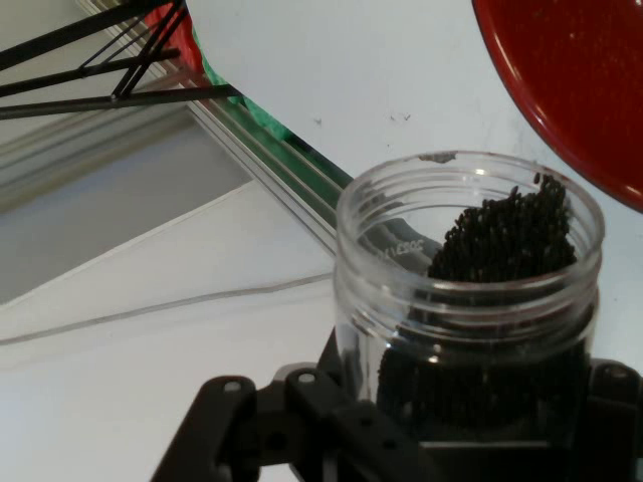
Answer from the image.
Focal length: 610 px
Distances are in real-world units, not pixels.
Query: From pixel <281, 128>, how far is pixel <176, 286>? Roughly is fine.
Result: Roughly 25 cm.
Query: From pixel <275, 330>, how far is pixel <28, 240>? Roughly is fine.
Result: Roughly 44 cm.
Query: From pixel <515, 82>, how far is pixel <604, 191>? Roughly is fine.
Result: Roughly 5 cm.
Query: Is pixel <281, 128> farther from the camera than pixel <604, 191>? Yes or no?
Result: Yes.
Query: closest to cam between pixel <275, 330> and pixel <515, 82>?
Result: Pixel <515, 82>.
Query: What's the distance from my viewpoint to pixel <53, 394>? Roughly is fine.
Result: Roughly 70 cm.
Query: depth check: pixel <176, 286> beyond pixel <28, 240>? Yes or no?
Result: No.
